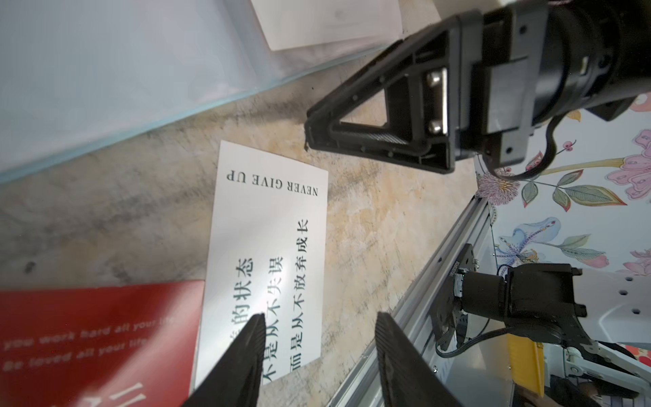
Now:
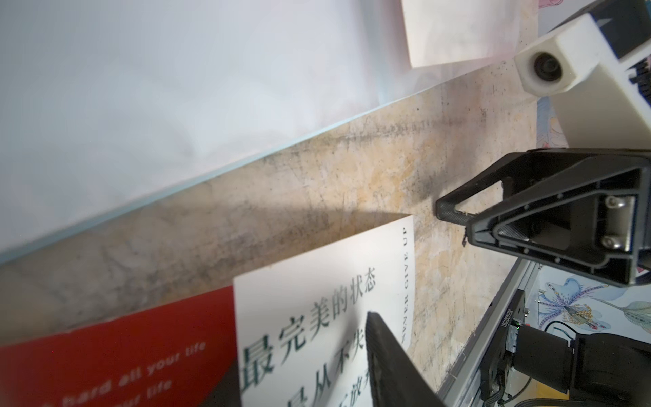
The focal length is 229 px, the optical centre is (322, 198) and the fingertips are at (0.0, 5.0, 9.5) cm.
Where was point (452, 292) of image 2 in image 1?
[381, 245]
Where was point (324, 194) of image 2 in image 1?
[217, 162]
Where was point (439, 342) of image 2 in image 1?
[372, 289]
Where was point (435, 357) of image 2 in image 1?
[370, 301]
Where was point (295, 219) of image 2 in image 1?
[189, 183]
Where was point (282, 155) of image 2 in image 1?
[167, 131]
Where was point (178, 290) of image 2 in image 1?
[76, 239]
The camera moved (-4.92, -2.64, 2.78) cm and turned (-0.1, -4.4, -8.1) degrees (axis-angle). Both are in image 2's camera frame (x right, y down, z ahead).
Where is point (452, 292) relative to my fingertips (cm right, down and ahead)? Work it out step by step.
Match in image 1: (381, 245)
Lens distortion: small
With the camera's turn undone = (381, 245) rotated by (0.1, 4.4, 8.1) degrees = (393, 255)
Disparity in x = 393 - 452 = -59 px
Pixels from centre = 393 - 322 = 71 px
Depth = (focal length * move right - pixels from centre * move ahead) / disparity = (229 * (-4.92) - 71 * 2.78) / (-59) = (-1126.68 - 197.38) / (-59) = -1324.06 / (-59) = 22.4 cm
Right of the camera ≈ 12.7 cm
Down from the camera ≈ 8.7 cm
Offset = (right, down, depth) - fingertips = (12.7, 8.7, 22.4) - (0.0, 5.0, 9.5) = (12.7, 3.7, 12.9) cm
Between the fingers? no
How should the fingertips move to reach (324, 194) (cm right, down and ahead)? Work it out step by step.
Match in image 1: (217, 162)
Lens distortion: small
With the camera's turn undone = (217, 162) rotated by (0.1, 4.4, 8.1) degrees = (243, 150)
Disparity in x = 243 - 324 = -81 px
Pixels from centre = 243 - 322 = -79 px
Depth = (focal length * move right - pixels from centre * move ahead) / disparity = (229 * (-4.92) - (-79) * 2.78) / (-81) = (-1126.68 - (-219.62)) / (-81) = -907.06 / (-81) = 11.2 cm
Right of the camera = (x - centre x) * depth / focal length = (324 - 322) * 11.2 / 229 = 0.1 cm
Down from the camera = (y - centre y) * depth / focal length = (194 - 198) * 11.2 / 229 = -0.2 cm
Offset = (right, down, depth) - fingertips = (0.1, -0.2, 11.2) - (0.0, 5.0, 9.5) = (0.1, -5.2, 1.7) cm
Between the fingers? no
